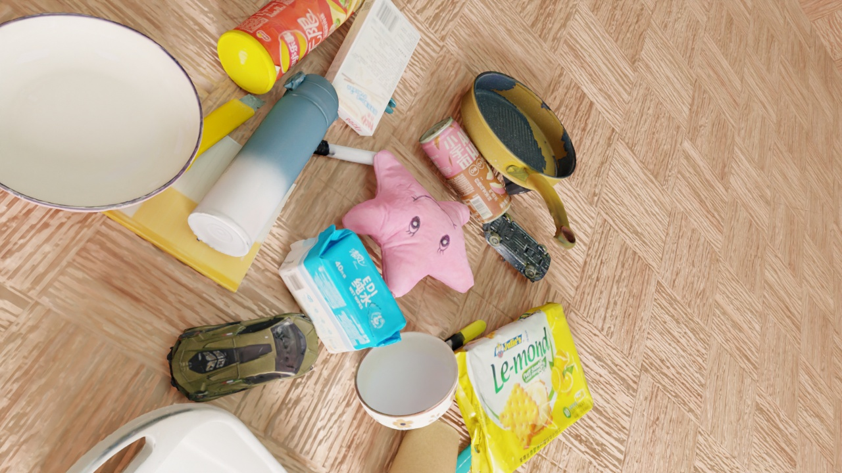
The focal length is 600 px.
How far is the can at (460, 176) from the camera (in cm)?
82.3
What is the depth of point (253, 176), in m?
0.588
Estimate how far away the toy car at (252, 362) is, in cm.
58.7
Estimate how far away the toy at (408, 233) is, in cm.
72.7
